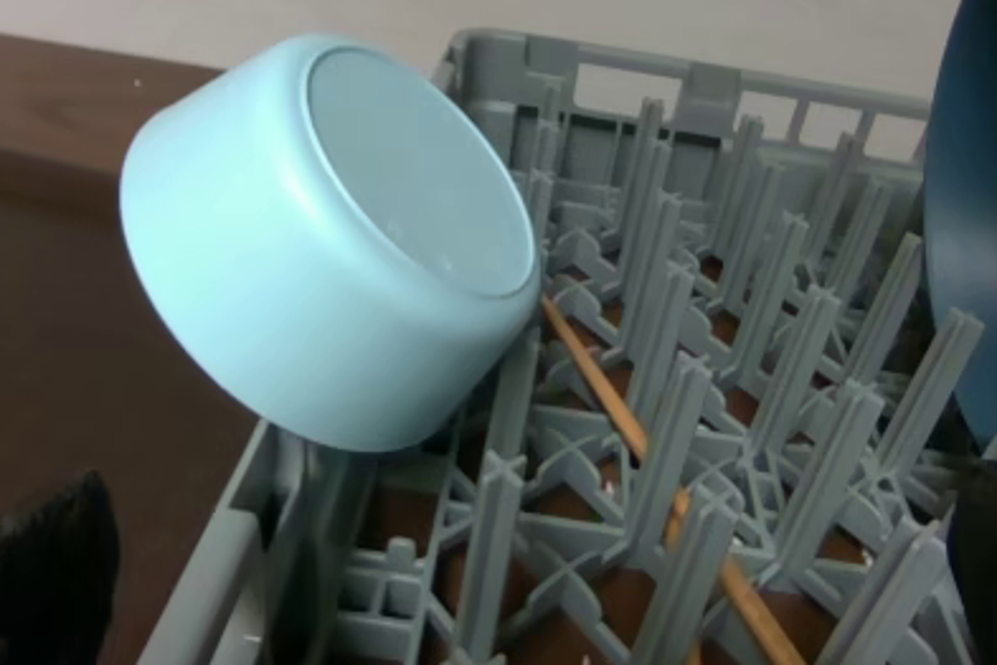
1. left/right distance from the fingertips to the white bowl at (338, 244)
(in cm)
4.2 centimetres to the left
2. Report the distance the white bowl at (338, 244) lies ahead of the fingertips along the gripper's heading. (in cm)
8.9 centimetres
